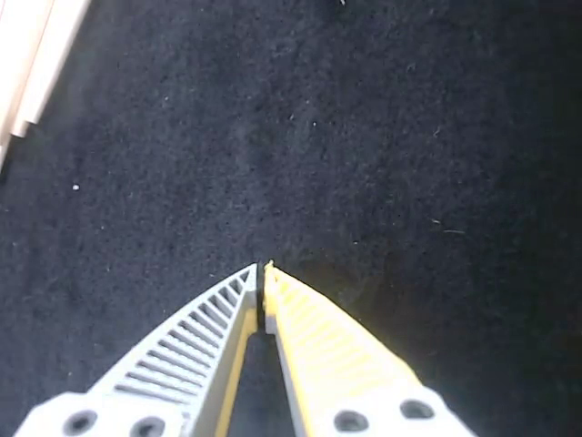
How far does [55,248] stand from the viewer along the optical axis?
0.15 meters

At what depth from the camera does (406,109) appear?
13.8 centimetres

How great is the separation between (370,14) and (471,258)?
8.8 centimetres

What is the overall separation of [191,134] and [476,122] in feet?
0.32

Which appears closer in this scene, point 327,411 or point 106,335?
point 327,411

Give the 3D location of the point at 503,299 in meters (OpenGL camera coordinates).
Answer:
(0.069, -0.027, -0.129)

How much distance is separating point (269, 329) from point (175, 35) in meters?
0.11

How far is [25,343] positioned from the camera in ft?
0.49

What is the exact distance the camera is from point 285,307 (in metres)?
0.11

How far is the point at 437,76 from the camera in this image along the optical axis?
5.40 inches

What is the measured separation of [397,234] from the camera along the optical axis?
135 millimetres

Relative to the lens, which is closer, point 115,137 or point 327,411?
point 327,411

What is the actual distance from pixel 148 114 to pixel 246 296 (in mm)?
79

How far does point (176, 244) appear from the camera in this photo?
145 millimetres

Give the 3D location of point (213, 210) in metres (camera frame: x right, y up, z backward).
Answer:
(-0.024, 0.001, -0.144)

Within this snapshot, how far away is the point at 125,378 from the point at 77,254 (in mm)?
80

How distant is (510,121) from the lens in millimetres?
133

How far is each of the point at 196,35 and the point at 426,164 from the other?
0.09 m

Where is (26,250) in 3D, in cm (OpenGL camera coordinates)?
(-9.4, -1.4, -15.3)

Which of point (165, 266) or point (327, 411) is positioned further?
point (165, 266)

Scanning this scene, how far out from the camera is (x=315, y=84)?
0.468ft
